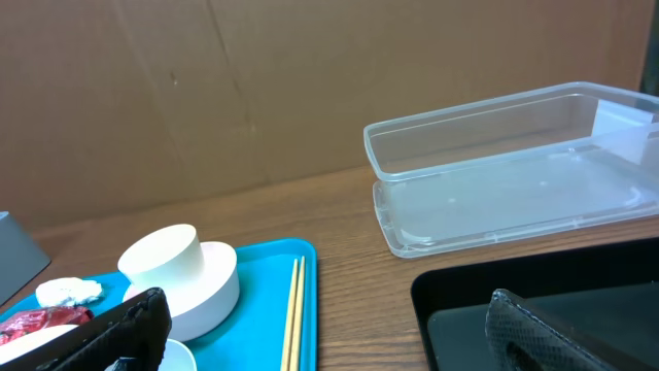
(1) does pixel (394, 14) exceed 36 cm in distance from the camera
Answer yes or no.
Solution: yes
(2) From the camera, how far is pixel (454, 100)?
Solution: 58.5 cm
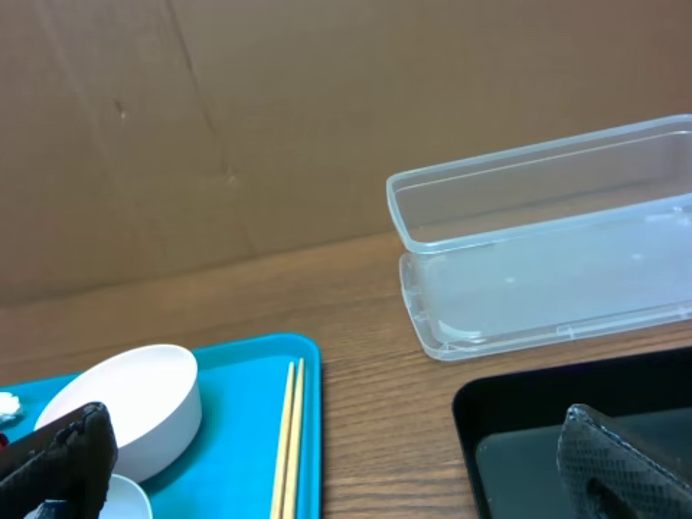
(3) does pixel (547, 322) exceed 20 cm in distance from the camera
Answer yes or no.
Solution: yes
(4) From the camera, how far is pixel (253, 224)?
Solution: 63.3 cm
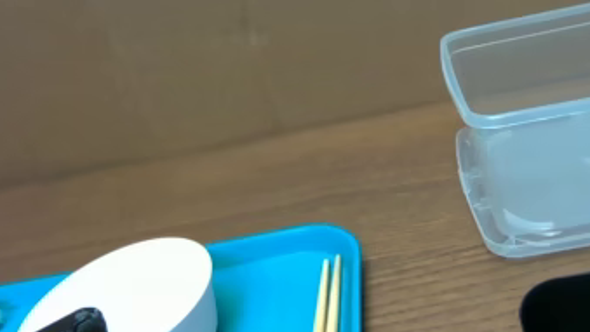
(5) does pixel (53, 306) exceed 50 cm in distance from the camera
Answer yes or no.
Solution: no
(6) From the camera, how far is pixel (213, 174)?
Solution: 62.1 cm
